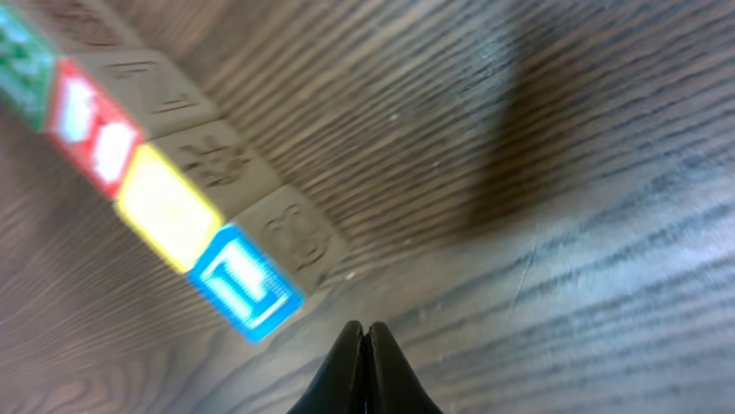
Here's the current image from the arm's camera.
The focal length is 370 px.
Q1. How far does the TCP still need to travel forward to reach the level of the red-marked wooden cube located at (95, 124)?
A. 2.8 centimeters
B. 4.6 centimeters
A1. A

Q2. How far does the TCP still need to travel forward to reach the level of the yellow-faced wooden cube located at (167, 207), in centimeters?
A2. 2.1 centimeters

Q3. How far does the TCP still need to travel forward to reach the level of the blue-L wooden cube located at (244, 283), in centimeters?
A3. 1.3 centimeters

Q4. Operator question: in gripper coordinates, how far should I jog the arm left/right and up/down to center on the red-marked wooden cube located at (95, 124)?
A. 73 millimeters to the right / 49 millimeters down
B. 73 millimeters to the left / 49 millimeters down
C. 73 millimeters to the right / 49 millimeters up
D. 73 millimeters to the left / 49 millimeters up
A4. D

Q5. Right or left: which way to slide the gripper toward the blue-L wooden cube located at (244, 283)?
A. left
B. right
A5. A

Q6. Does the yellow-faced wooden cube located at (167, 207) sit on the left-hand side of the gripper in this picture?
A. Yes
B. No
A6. A

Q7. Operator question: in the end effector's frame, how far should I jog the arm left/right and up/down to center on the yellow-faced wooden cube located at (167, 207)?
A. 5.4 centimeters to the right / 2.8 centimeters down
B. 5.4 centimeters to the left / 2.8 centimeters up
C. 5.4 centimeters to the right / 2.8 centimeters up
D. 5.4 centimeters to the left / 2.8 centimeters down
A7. B

